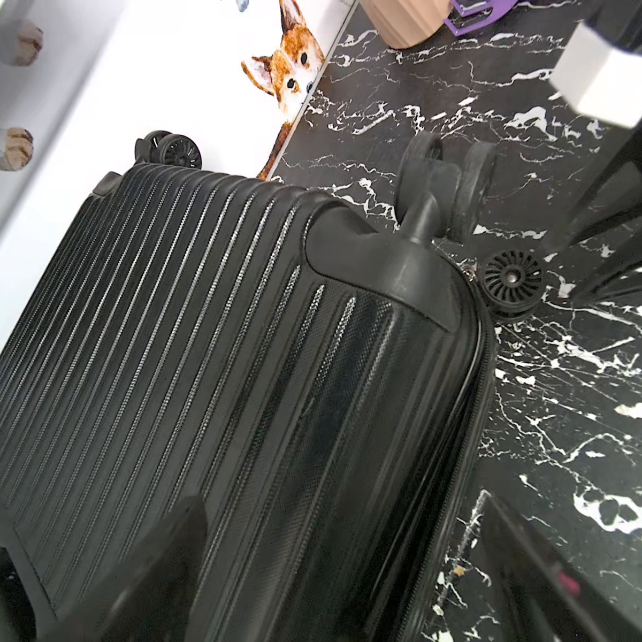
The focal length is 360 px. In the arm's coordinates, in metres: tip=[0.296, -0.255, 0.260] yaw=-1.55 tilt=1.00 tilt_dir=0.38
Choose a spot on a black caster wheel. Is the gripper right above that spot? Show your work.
Black caster wheel: at (512, 282)
Going straight down, the gripper lands at: (402, 510)
Gap right in the image ≈ 0.046 m
Gap up in the image ≈ 0.175 m
Image right, in the arm's axes = (cos(yaw), sin(yaw)) = (cos(-1.55), sin(-1.55)) = (0.021, -1.000)
Image up, in the arm's axes = (-sin(yaw), cos(yaw)) = (1.000, 0.021)
Move = gap right × image right + gap up × image up = 0.046 × (0.021, -1.000) + 0.175 × (1.000, 0.021) = (0.176, -0.042) m
Goal = tip + move = (0.296, -0.255) + (0.176, -0.042) = (0.472, -0.297) m
Distance to move = √(0.176² + (-0.042)²) = 0.181 m
Lined up (within 0.02 m)? 0.181 ≥ 0.02, so no
